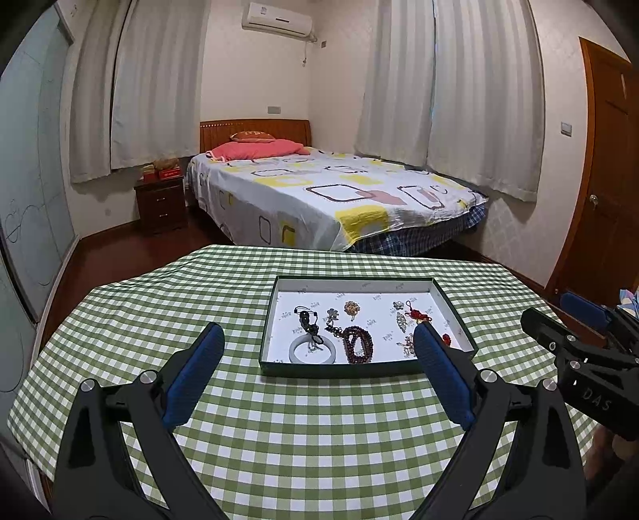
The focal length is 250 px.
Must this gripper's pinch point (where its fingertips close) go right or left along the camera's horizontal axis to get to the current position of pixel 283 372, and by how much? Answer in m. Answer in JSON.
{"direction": "left", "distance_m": 0.048}

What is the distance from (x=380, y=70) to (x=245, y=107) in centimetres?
145.6

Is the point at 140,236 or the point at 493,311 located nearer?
the point at 493,311

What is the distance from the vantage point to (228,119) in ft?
7.098

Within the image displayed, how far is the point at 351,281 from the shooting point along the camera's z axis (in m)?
0.483

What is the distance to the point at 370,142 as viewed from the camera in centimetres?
209.2

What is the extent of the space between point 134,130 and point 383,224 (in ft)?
7.386

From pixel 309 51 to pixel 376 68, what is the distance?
1.257 metres

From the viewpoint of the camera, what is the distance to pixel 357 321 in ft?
1.375

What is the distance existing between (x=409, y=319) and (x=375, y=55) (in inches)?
91.04

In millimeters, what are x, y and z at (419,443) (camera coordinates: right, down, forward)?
(122, 225, 219)

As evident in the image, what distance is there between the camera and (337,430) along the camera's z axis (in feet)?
0.797

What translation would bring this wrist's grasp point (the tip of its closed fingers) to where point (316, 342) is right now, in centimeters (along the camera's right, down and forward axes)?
(-0.5, 9.4, 23.1)

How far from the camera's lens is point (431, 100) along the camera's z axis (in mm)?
1505

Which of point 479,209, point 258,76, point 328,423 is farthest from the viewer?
point 258,76

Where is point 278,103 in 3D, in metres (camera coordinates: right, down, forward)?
(-0.477, -1.817, 2.451)

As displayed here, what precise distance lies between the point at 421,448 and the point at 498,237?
70.92 inches

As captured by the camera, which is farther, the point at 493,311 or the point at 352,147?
the point at 352,147

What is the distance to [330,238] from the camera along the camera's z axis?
705 mm

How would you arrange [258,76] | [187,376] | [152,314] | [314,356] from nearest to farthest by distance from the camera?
[187,376] → [314,356] → [152,314] → [258,76]

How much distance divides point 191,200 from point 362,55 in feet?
7.575

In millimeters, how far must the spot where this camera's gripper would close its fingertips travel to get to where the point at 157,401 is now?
91

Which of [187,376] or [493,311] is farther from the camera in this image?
[493,311]

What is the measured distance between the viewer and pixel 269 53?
6.765ft

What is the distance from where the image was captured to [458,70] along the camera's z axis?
3.911ft

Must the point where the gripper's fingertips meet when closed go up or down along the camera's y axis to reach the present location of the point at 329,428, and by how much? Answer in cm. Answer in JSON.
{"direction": "down", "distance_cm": 16.9}

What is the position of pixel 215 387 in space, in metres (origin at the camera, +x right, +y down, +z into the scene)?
(-0.142, 0.175, 0.282)
